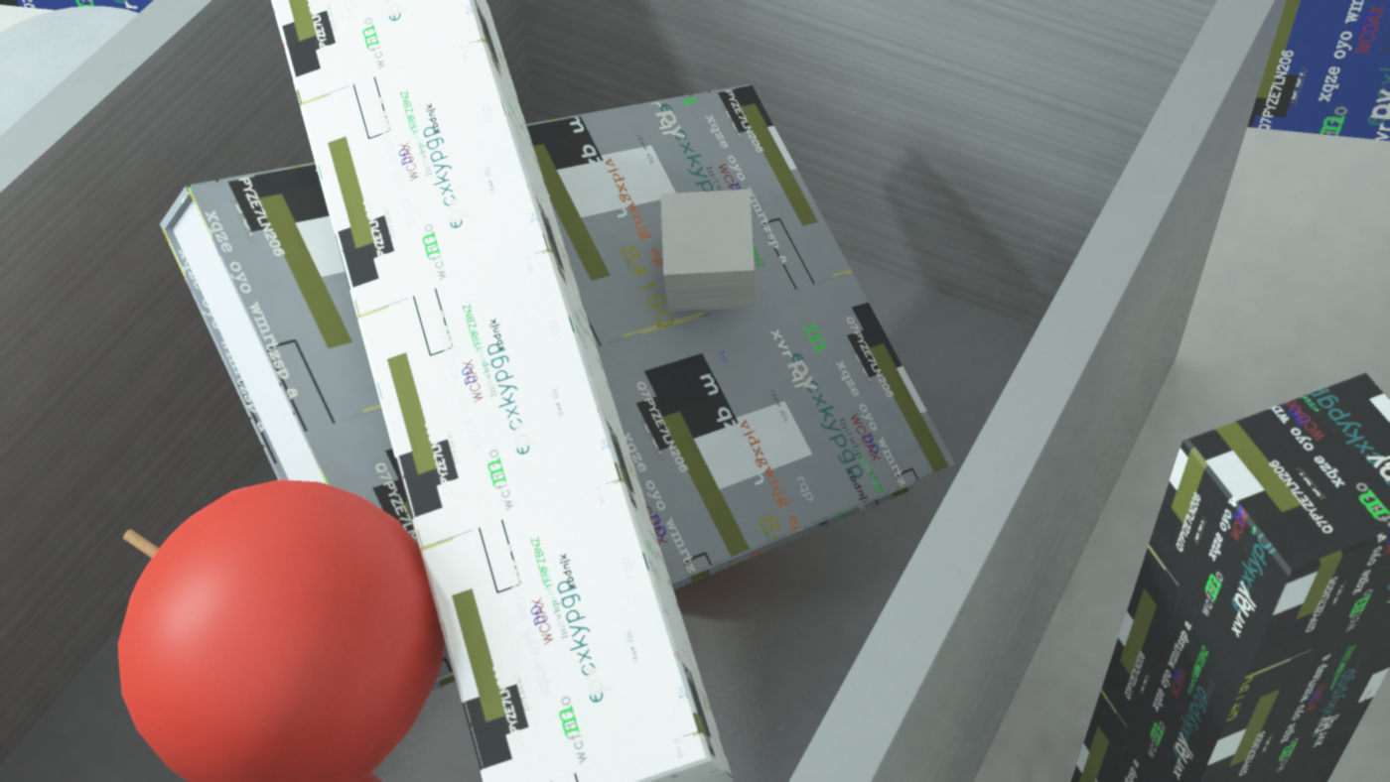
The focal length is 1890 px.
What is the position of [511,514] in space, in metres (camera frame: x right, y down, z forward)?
(-0.037, 0.025, 0.385)

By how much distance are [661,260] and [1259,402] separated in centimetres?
23.4

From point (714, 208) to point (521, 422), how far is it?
0.121 m

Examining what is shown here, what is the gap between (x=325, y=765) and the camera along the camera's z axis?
36.9 centimetres

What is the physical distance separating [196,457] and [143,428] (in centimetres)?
3.4

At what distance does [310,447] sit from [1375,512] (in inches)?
8.97

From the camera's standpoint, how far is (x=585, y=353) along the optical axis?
398 mm

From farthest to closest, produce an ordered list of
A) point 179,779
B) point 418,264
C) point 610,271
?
point 179,779
point 610,271
point 418,264

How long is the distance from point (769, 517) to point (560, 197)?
3.99 inches

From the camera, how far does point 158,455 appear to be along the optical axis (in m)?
0.552

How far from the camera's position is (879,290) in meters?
0.659

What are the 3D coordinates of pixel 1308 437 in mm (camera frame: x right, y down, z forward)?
(122, 9, 376)

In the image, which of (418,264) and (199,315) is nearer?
(418,264)

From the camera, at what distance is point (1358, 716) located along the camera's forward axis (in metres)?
0.428

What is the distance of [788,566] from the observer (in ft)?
1.912

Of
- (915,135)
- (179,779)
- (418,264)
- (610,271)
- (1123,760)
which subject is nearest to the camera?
(418,264)

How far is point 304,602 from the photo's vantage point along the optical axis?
0.361m

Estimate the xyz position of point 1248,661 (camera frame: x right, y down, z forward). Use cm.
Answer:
(11.1, 5.4, 37.9)

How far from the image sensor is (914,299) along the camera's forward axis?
656mm

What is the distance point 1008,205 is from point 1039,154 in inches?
1.04

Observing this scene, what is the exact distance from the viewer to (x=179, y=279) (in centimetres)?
52.8

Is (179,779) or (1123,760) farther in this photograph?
(179,779)

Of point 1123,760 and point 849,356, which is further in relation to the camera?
point 849,356
